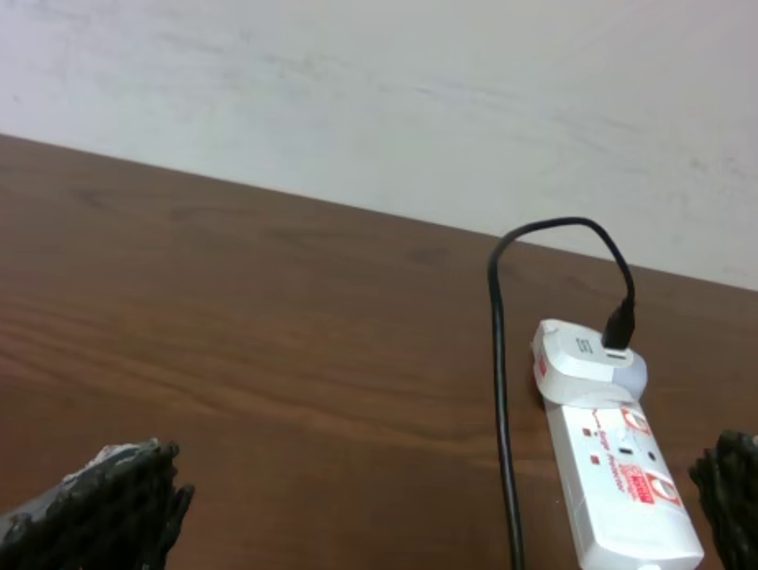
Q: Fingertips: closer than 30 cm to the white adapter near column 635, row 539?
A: yes
